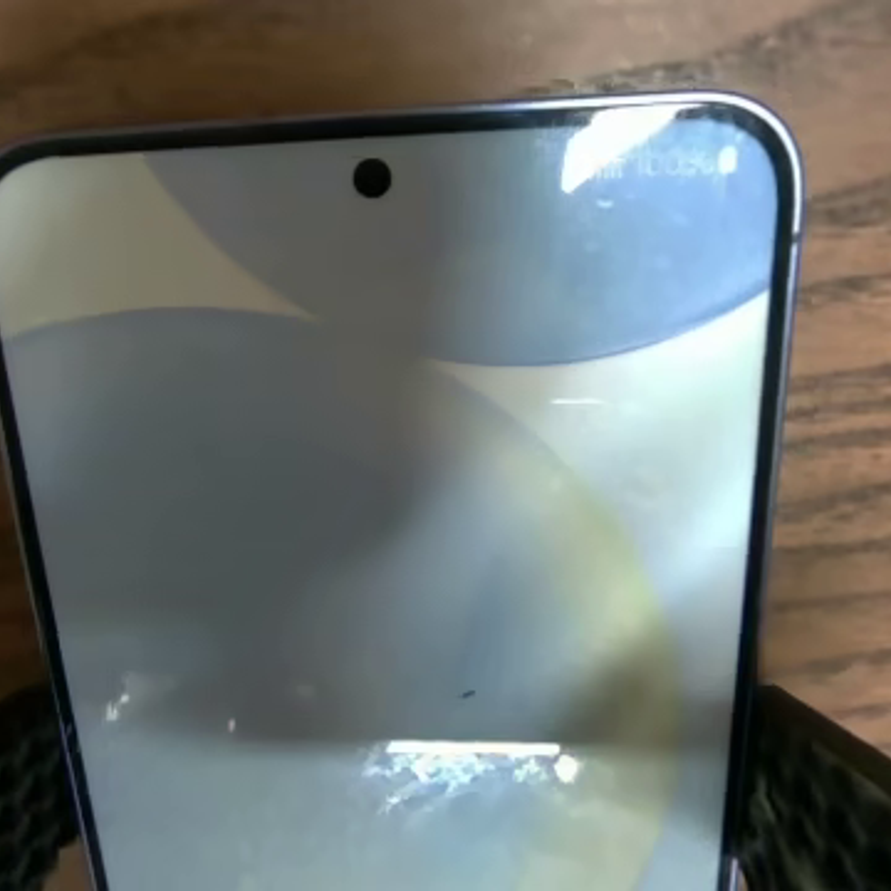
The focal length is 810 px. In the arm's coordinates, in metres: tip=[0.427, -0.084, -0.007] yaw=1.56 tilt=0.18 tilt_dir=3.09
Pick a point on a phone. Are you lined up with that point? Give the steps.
Phone: at (389, 337)
Going straight down, the gripper lands at: (369, 731)
Gap right in the picture ~ 0.001 m
Gap up in the picture ~ 0.048 m
Picture right, in the arm's axes = (cos(yaw), sin(yaw)) = (cos(1.56), sin(1.56)) = (0.011, 1.000)
Picture up, in the arm's axes = (-sin(yaw), cos(yaw)) = (-1.000, 0.011)
Move = gap right * picture right + gap up * picture up = 0.001 * (0.011, 1.000) + 0.048 * (-1.000, 0.011) = (-0.048, 0.002) m
Goal = tip + move = (0.427, -0.084) + (-0.048, 0.002) = (0.379, -0.082) m
Length of the move = sqrt((-0.048)**2 + 0.002**2) = 0.048 m
Lined up (within 0.02 m)? 0.048 >= 0.02, so no
